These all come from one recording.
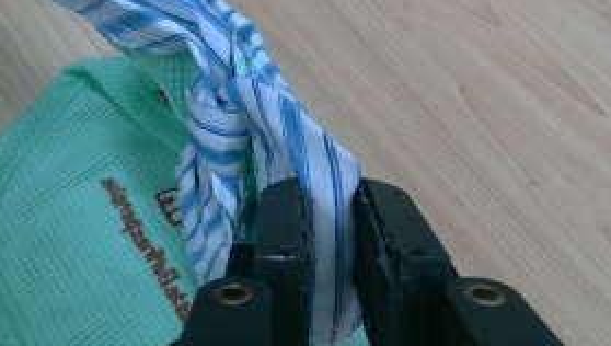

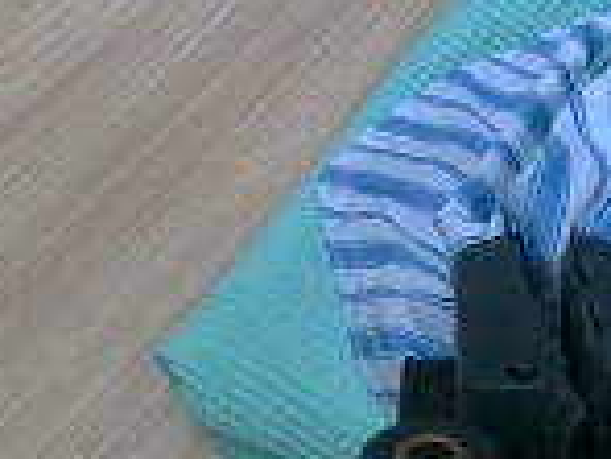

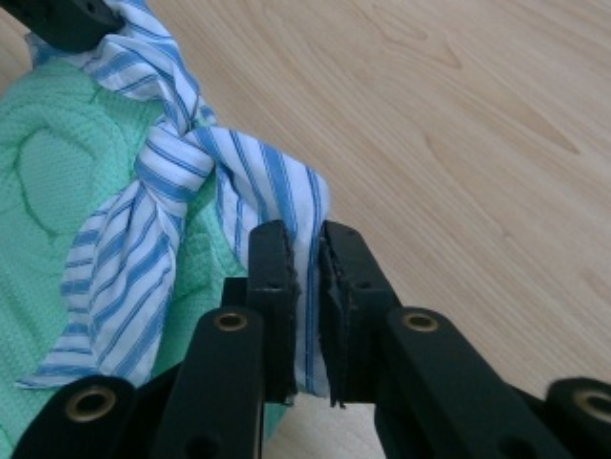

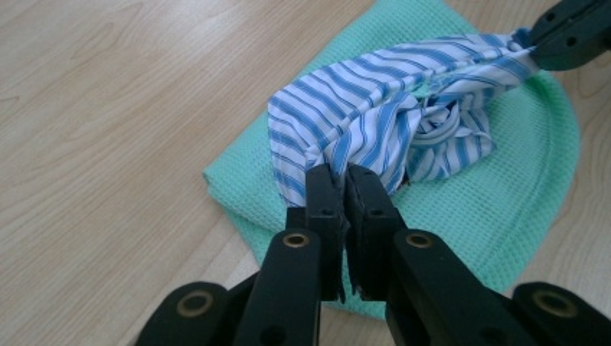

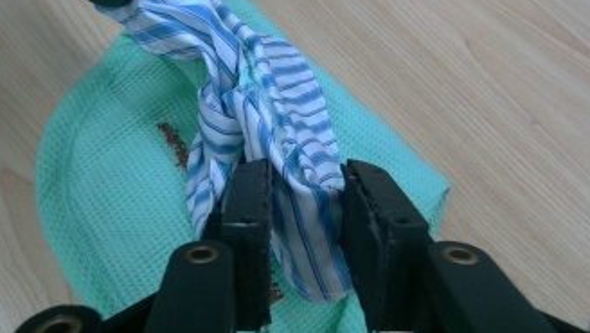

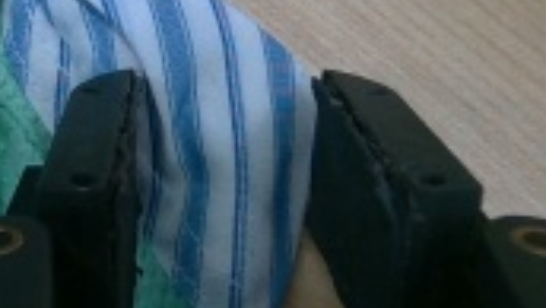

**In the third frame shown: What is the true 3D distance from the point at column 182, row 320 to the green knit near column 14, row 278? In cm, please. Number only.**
8.3

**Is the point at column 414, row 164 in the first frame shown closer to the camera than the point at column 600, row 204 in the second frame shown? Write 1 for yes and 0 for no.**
0

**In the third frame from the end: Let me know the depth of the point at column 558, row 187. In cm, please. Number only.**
15.4

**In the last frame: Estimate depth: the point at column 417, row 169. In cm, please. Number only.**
7.4

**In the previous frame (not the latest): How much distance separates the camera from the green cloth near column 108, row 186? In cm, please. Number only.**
16.6

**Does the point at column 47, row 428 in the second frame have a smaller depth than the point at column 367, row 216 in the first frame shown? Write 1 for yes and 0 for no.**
0

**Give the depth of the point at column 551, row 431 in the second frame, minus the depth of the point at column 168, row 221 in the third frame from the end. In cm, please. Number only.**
-8.0

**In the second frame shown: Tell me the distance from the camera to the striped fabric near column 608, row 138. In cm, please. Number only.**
11.3

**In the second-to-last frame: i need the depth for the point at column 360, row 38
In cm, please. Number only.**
21.7

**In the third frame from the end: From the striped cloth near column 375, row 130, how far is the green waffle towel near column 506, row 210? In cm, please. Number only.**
9.3

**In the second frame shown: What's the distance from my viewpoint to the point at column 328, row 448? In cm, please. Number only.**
15.0

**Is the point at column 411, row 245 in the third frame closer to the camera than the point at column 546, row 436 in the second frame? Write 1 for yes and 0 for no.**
0

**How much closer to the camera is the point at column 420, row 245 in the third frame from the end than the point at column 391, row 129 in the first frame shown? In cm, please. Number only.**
15.5

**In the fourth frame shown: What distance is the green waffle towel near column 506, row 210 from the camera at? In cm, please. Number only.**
15.2

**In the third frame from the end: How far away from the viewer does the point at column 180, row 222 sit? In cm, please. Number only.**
15.4

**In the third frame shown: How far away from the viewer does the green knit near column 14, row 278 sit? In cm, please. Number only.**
13.6

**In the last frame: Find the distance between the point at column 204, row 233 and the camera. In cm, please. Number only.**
9.2

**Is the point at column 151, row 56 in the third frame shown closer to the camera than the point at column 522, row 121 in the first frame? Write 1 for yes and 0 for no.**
1

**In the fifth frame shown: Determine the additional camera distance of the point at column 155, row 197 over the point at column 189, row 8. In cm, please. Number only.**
4.1

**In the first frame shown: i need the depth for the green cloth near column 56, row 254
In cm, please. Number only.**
17.3

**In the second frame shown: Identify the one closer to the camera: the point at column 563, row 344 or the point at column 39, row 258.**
point at column 563, row 344

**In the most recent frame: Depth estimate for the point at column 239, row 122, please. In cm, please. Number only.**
8.9

